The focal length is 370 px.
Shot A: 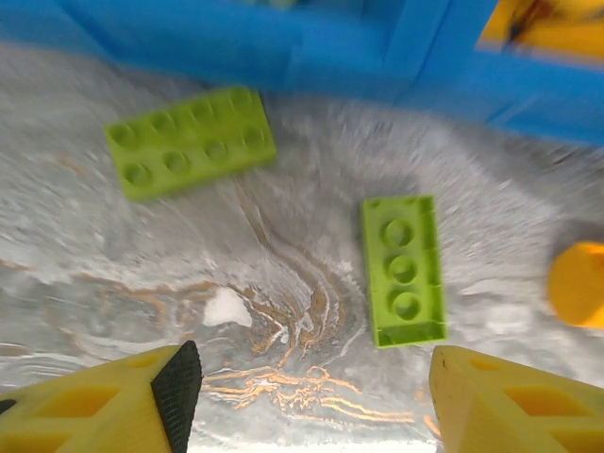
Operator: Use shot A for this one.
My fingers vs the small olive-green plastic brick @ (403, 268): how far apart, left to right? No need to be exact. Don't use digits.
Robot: right by forty millimetres
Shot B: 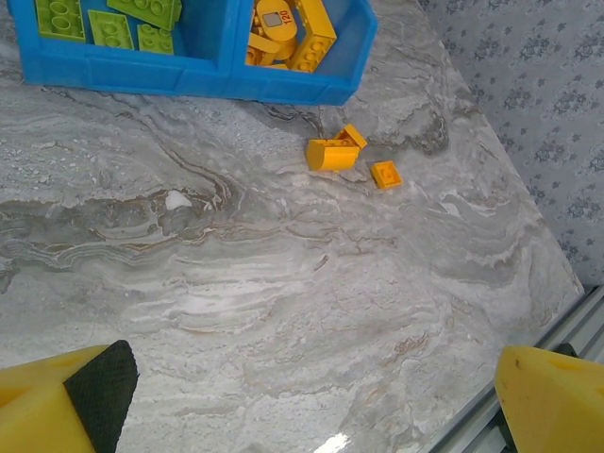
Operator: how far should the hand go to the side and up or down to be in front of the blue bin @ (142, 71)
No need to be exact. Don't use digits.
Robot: left by one hundred thirty-seven millimetres, up by fifty-seven millimetres
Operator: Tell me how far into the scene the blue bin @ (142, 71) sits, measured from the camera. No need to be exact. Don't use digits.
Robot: two hundred ninety-seven millimetres
